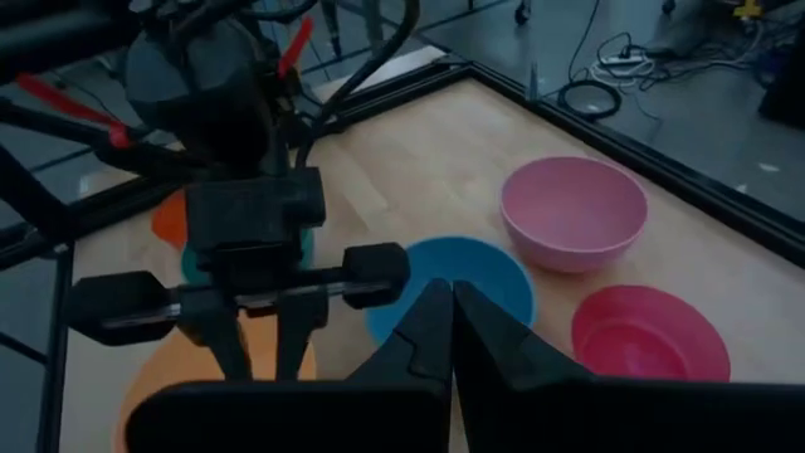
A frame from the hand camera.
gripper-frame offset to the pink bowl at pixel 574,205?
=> right by 0.189 m, then down by 0.090 m, then forward by 0.373 m
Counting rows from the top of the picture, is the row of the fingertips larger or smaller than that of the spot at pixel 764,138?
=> larger
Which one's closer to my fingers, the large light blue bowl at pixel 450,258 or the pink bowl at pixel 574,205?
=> the large light blue bowl
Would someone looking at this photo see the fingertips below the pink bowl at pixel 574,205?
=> yes
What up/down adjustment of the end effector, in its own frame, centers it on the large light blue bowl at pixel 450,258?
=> down by 0.122 m
